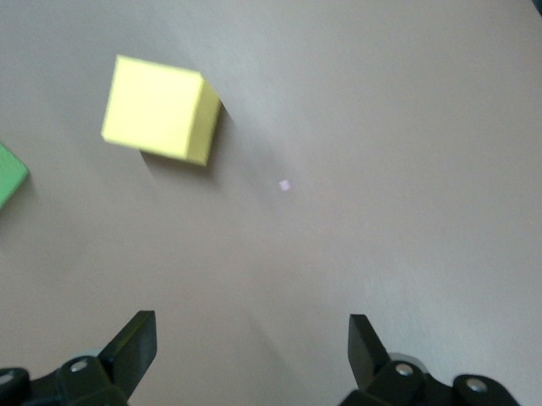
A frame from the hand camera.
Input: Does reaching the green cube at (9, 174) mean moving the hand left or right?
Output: left
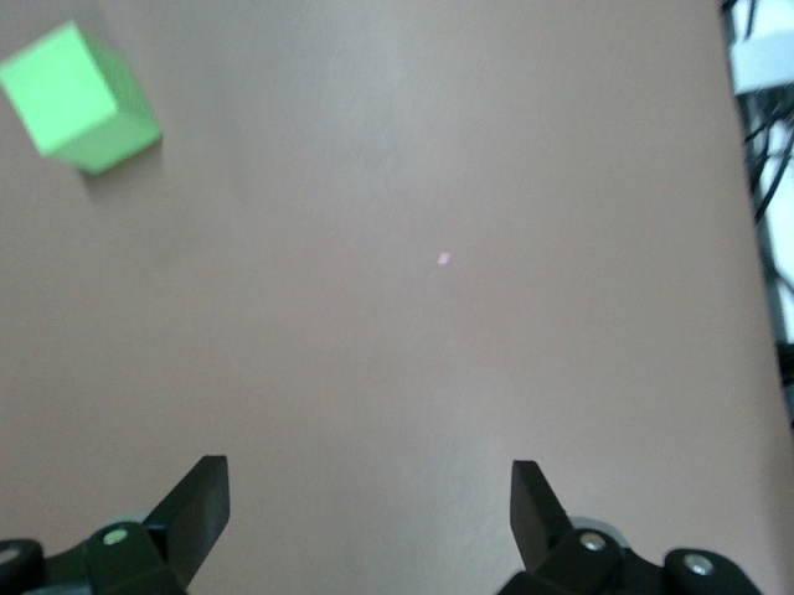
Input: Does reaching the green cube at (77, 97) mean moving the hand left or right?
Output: left
